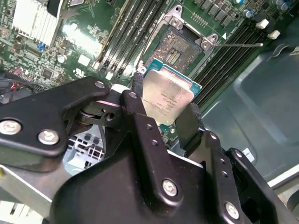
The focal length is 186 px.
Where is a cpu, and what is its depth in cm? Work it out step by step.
Pixel: (168, 93)
Edges: (143, 81), (185, 107)
Size in the image = sqrt((185 - 143)^2 + (107 - 81)^2) = 49 px
Physical size: about 4.1 cm
Distance = focal length * physical size / size in the image = 186 * 4.1 / 49 = 15.6 cm
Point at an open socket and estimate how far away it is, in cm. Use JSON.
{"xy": [180, 49], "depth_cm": 23.2}
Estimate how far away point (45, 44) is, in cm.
23.1
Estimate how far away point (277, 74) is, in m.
0.20
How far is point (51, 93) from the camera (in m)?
0.08
